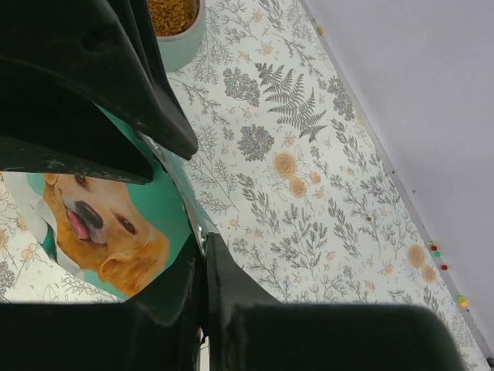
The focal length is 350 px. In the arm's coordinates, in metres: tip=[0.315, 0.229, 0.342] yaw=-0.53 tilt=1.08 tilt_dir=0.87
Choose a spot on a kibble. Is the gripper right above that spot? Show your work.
Kibble: pixel (170, 28)
Going straight down, the gripper lands at: (134, 255)
Offset right in the picture ≈ 0.038 m
Offset up in the picture ≈ 0.323 m
Picture right, in the arm's axes = (cos(yaw), sin(yaw)) = (cos(-0.53), sin(-0.53)) = (0.863, -0.506)
Picture up, in the arm's axes = (-sin(yaw), cos(yaw)) = (0.506, 0.863)
Move = offset right × picture right + offset up × picture up = 0.038 × (0.863, -0.506) + 0.323 × (0.506, 0.863) = (0.196, 0.260) m
New position = tip + move = (0.315, 0.229) + (0.196, 0.260) = (0.511, 0.489) m
Length of the move = √(0.196² + 0.260²) = 0.326 m
Lined up (within 0.02 m)? 0.326 ≥ 0.02, so no
